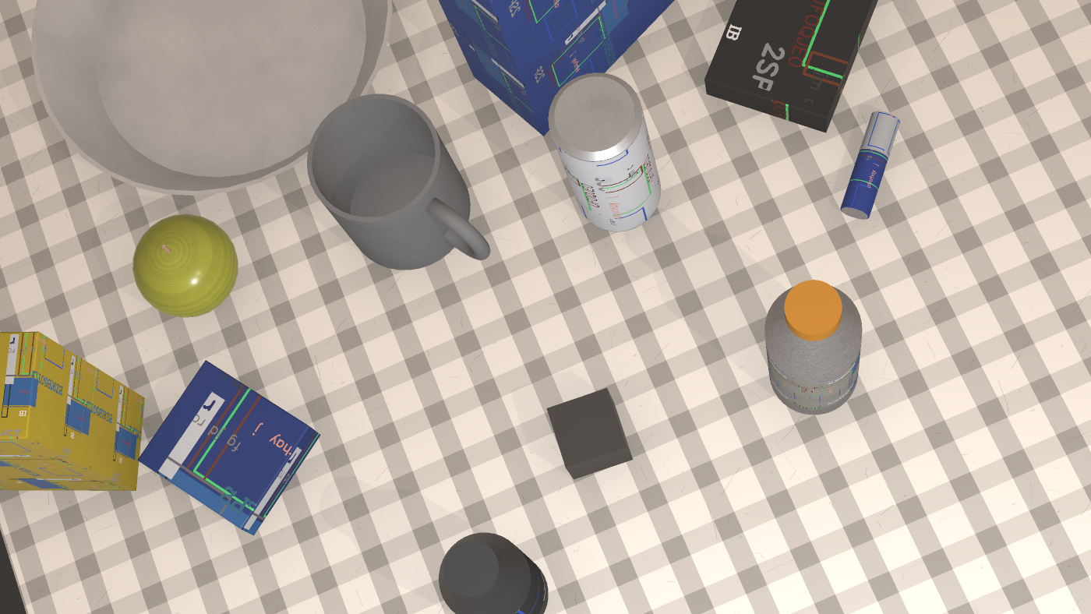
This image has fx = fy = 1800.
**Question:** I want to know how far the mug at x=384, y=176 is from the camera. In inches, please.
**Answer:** 45.2

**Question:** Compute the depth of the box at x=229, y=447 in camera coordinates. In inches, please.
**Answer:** 42.9

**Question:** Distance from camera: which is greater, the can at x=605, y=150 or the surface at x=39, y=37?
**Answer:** surface at x=39, y=37

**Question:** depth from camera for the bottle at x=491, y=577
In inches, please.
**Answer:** 37.5

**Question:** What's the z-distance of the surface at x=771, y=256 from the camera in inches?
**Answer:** 43.4

